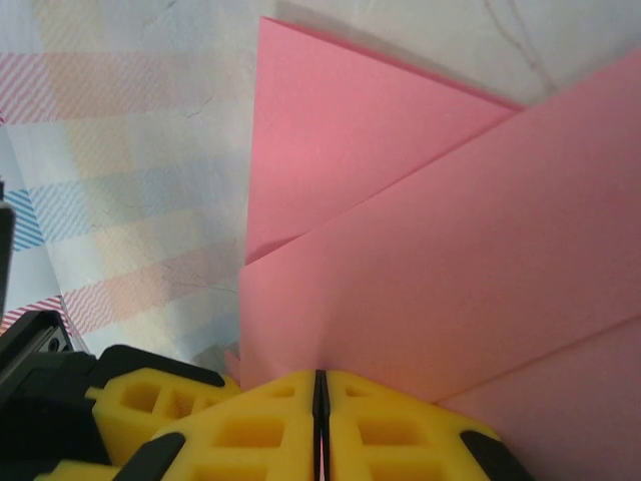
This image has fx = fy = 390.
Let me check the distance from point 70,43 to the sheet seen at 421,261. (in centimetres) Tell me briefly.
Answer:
The real-world distance between point 70,43 and the sheet seen at 421,261 is approximately 19.4 cm.
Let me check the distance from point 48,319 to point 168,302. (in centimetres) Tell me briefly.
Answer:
The real-world distance between point 48,319 and point 168,302 is approximately 4.7 cm.
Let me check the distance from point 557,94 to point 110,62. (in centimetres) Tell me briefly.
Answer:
The real-world distance between point 557,94 and point 110,62 is approximately 15.4 cm.
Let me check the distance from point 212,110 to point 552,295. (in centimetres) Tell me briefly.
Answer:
The real-world distance between point 212,110 and point 552,295 is approximately 8.6 cm.
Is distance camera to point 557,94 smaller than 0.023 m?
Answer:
no
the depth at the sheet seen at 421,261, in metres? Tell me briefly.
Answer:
Measured from the camera, the sheet seen at 421,261 is 0.065 m away.
